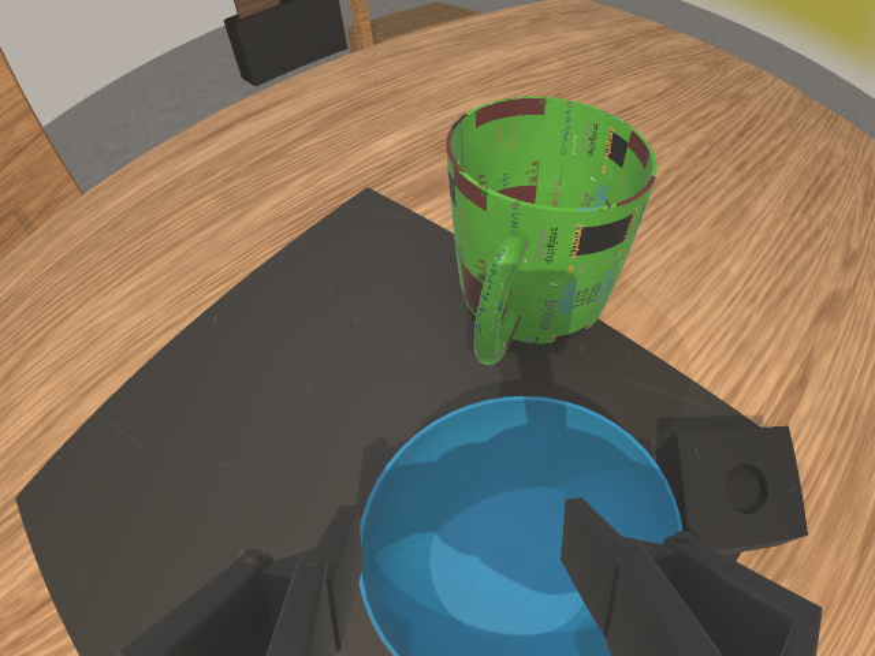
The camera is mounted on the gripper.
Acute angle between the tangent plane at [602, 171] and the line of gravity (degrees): 2
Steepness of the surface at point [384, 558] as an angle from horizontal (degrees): 63
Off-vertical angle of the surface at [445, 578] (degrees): 90
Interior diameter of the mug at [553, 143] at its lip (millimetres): 96
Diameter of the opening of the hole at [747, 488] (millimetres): 25
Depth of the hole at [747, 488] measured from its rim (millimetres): 7
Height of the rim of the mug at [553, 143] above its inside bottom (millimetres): 94
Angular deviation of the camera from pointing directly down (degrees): 35
